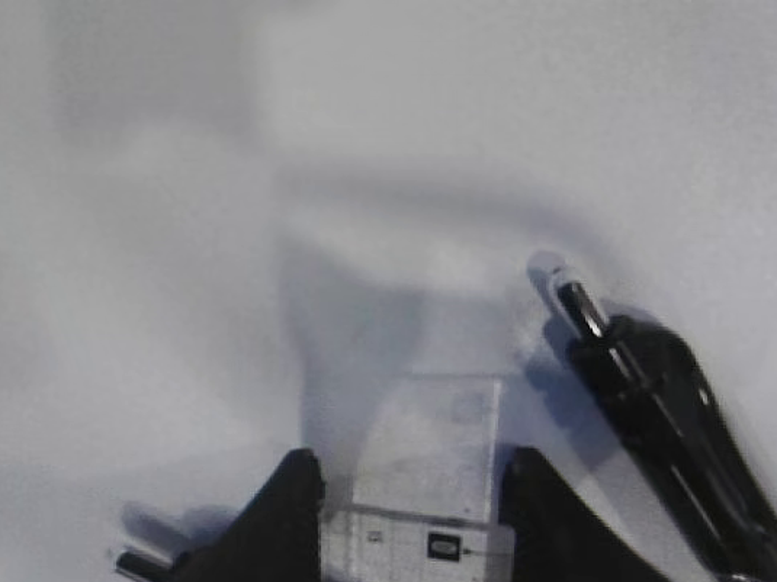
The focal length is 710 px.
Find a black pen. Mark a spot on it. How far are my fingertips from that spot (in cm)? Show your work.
Where the fingertips would meet: pixel (408, 470), depth ≈ 12.1 cm
Black pen: pixel (642, 376), depth ≈ 10.3 cm
Ahead = object depth − fingertip depth = 10.3 − 12.1 = -1.8 cm
Right of the fingertips ≈ 3.4 cm
Down from the fingertips ≈ -1.7 cm
Total distance = √(ahead² + right² + down²) = √((-1.8)² + 3.4² + (-1.7)²) = 4.2 cm
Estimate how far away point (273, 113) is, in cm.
10.6
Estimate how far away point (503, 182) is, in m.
0.105
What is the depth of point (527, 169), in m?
0.105
